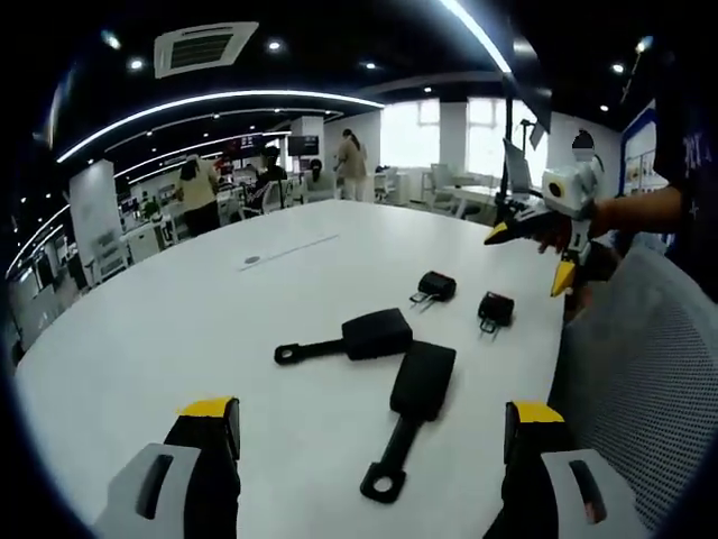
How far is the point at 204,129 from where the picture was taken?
3.828 metres

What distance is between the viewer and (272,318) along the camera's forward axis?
336mm

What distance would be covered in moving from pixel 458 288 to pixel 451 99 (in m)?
4.802

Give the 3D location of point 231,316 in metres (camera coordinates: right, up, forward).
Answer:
(-0.227, -0.048, 0.339)

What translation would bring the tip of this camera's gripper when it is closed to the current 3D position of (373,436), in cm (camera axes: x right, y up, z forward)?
(-0.1, -7.6, 6.7)

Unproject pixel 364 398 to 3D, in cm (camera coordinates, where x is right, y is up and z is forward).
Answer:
(-0.6, -11.2, 22.0)

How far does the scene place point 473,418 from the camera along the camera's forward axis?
18.9 centimetres

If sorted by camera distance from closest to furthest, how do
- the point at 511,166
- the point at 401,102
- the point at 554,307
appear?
the point at 554,307 < the point at 511,166 < the point at 401,102

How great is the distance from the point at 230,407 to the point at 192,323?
1.105 feet

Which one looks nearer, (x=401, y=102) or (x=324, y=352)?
(x=324, y=352)

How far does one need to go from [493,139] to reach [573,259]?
431.0cm

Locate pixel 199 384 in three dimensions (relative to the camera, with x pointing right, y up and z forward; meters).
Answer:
(-0.209, -0.120, 0.216)

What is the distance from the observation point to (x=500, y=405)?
0.642 feet

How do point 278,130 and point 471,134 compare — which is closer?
point 471,134

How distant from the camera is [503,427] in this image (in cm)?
17.3

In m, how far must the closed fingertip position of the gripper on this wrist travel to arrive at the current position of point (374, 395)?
0.119

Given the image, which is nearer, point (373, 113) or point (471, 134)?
point (471, 134)

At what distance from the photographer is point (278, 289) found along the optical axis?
0.411m

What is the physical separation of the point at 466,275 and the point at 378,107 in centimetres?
565.2

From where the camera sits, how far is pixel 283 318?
0.335 meters

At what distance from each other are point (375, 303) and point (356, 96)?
5.500 meters

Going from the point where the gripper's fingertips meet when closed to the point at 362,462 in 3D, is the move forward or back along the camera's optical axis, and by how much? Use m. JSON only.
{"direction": "forward", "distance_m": 0.045}

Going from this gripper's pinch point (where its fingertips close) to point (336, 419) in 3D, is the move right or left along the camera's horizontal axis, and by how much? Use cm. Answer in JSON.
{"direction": "left", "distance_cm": 3.6}

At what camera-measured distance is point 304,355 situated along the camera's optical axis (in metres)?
0.267

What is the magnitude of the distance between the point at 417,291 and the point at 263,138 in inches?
275.63

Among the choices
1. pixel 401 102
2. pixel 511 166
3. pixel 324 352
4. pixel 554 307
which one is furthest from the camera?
pixel 401 102

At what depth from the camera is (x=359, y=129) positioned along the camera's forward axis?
4.950 meters
